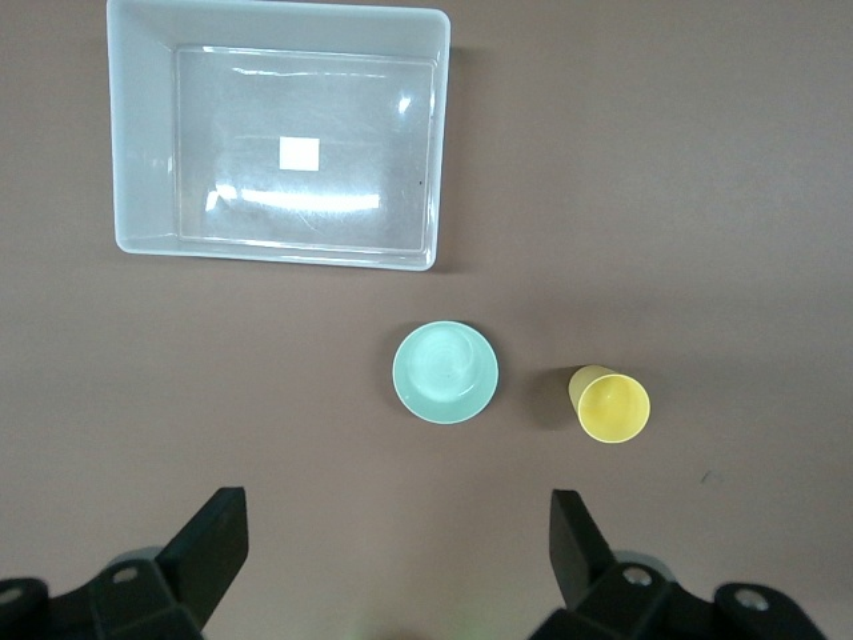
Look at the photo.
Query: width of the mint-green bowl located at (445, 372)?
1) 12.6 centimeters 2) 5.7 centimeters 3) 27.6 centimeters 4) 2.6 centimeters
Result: 1)
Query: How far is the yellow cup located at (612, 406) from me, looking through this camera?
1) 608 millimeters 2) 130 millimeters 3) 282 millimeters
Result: 1)
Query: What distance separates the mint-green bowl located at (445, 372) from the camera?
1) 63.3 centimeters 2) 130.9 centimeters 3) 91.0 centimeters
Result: 1)
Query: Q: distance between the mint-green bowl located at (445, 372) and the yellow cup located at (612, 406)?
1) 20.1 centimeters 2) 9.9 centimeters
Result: 1)
